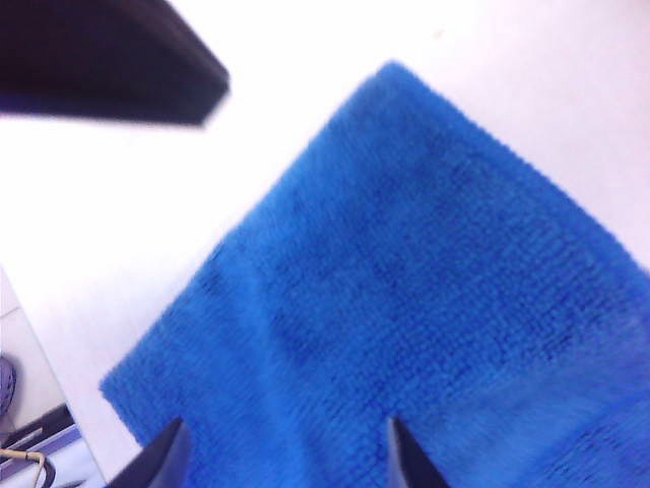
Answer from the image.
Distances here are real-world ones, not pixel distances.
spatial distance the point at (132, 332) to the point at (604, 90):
191 mm
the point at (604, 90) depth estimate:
157 mm
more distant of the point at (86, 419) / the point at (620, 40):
the point at (86, 419)
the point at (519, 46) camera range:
161 mm
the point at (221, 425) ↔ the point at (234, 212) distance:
75 mm
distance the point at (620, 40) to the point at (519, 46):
33 mm
